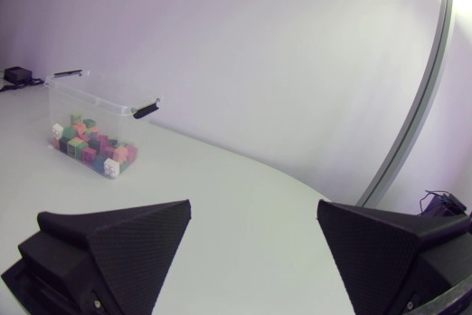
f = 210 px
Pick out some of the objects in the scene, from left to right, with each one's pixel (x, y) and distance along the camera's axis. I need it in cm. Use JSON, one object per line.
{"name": "colorful wooden cube", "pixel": [89, 154], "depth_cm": 34.0}
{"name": "colorful wooden cube", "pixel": [98, 164], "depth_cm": 35.2}
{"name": "colorful wooden cube", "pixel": [111, 167], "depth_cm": 35.8}
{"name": "colorful wooden cube", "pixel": [120, 153], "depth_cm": 36.6}

